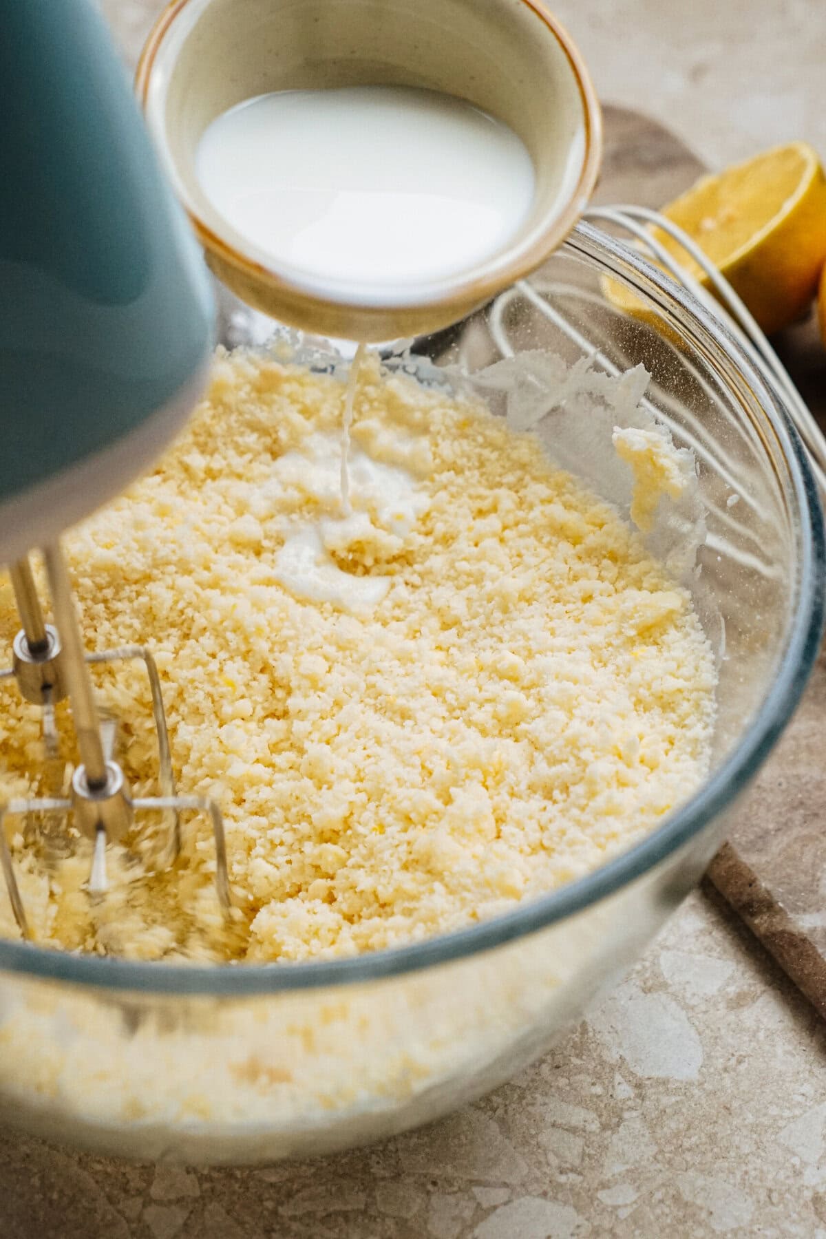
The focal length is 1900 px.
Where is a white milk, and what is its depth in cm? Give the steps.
Position in the image: (367, 182)
Opposite edges: (196, 165), (533, 197)
Apparent size = √((533 − 196)² + (197 − 165)²) = 339 px
Physical size ≈ 8.9 cm
Distance = focal length × physical size / apparent size = 1900 × 8.9 / 339 = 49.9 cm
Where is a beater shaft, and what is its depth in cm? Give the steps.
Position in the image: (76, 669)
Opposite edges: (54, 543), (98, 786)
Apparent size = √((98 − 54)² + (786 − 543)²) = 247 px
Physical size ≈ 6.1 cm
Distance = focal length × physical size / apparent size = 1900 × 6.1 / 247 = 46.9 cm
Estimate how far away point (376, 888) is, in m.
0.526
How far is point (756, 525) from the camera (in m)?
0.567
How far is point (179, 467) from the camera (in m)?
0.634
